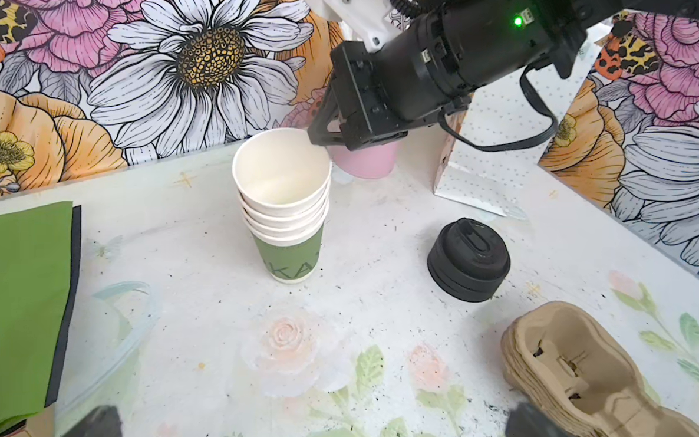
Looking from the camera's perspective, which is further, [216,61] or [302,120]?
[302,120]

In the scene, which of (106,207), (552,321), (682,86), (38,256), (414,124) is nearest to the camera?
(414,124)

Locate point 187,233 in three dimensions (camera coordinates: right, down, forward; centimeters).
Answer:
(-20.7, 1.7, 48.7)

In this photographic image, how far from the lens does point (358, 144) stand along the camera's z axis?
0.280 meters

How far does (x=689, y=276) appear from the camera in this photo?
24.32 inches

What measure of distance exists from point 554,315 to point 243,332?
0.321m

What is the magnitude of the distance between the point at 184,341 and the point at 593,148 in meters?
0.745

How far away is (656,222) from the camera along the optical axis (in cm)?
71.6

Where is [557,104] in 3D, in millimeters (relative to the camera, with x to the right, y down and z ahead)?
(255, -134, 513)

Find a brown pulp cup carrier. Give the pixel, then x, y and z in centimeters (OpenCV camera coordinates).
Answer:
[622,415], at (22.9, 15.6, 36.6)

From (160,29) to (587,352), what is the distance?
23.65 inches

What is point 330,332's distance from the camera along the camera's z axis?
43.4cm

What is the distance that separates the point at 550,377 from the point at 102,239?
0.492 m

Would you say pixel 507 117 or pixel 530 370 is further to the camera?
pixel 507 117

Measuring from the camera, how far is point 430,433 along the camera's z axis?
385mm

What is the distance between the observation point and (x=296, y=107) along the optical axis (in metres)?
0.702

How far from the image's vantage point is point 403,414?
39.2cm

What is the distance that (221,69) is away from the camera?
0.572 m
